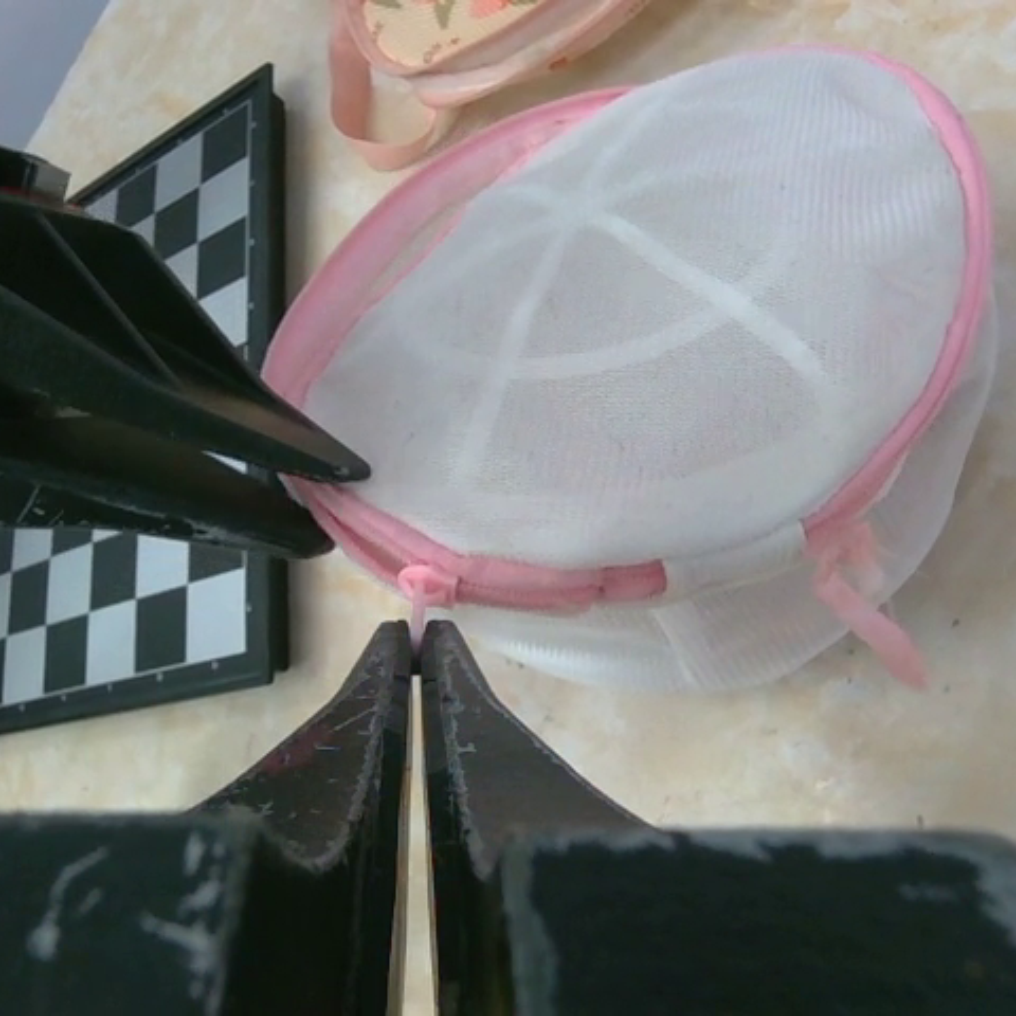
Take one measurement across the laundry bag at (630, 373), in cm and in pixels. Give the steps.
Real size ≈ 13.0 cm
Edges: (622, 90), (640, 687)
Apparent size = √((640 − 622)² + (687 − 90)²) = 597 px
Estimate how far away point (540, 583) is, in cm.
15.5
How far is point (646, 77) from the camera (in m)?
0.352
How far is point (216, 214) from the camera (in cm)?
45.9
